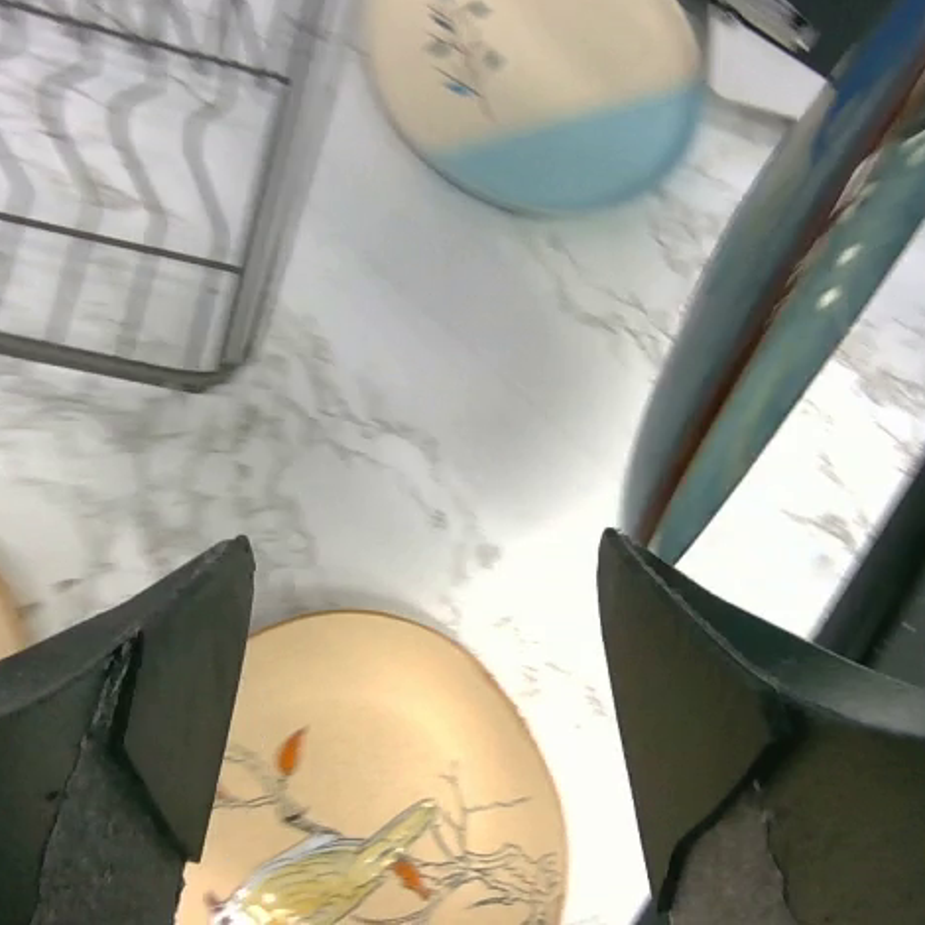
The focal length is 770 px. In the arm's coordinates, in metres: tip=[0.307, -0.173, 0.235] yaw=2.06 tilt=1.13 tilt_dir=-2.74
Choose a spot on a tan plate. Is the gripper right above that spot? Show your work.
Tan plate: pixel (386, 788)
Going straight down, the gripper lands at: (341, 605)
Gap right in the picture ≈ 0.023 m
Gap up in the picture ≈ -0.080 m
Picture right, in the arm's axes = (cos(yaw), sin(yaw)) = (cos(2.06), sin(2.06)) = (-0.470, 0.883)
Picture up, in the arm's axes = (-sin(yaw), cos(yaw)) = (-0.883, -0.470)
Move = gap right × picture right + gap up × picture up = 0.023 × (-0.470, 0.883) + (-0.080) × (-0.883, -0.470) = (0.060, 0.058) m
Goal = tip + move = (0.307, -0.173) + (0.060, 0.058) = (0.367, -0.115) m
Length of the move = √(0.060² + 0.058²) = 0.083 m
Lined up (within 0.02 m)? 0.083 ≥ 0.02, so no
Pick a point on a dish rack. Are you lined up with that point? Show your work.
Dish rack: pixel (54, 172)
Going straight down, the gripper lands at: (341, 605)
Gap right in the picture ≈ -0.147 m
Gap up in the picture ≈ 0.210 m
Picture right, in the arm's axes = (cos(yaw), sin(yaw)) = (cos(2.06), sin(2.06)) = (-0.470, 0.883)
Picture up, in the arm's axes = (-sin(yaw), cos(yaw)) = (-0.883, -0.470)
Move = gap right × picture right + gap up × picture up = -0.147 × (-0.470, 0.883) + 0.210 × (-0.883, -0.470) = (-0.116, -0.229) m
Goal = tip + move = (0.307, -0.173) + (-0.116, -0.229) = (0.191, -0.402) m
Length of the move = √((-0.116)² + (-0.229)²) = 0.257 m
Lined up (within 0.02 m)? 0.257 ≥ 0.02, so no
